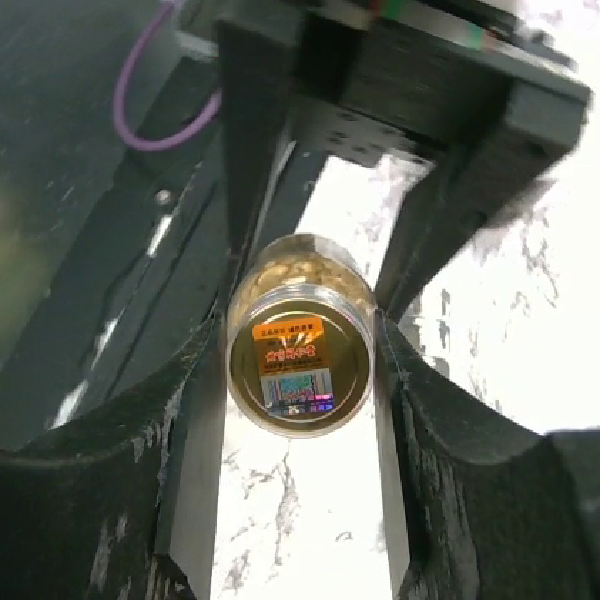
Straight-line range from the fingertips to the bottle @ (301,339): 0.7 cm.
